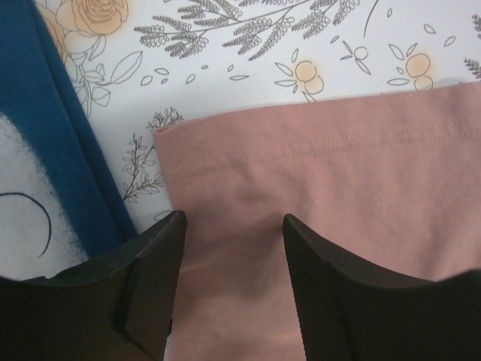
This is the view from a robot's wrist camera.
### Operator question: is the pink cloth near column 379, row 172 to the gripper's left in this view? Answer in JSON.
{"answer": false}

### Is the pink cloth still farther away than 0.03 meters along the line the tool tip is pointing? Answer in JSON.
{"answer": false}

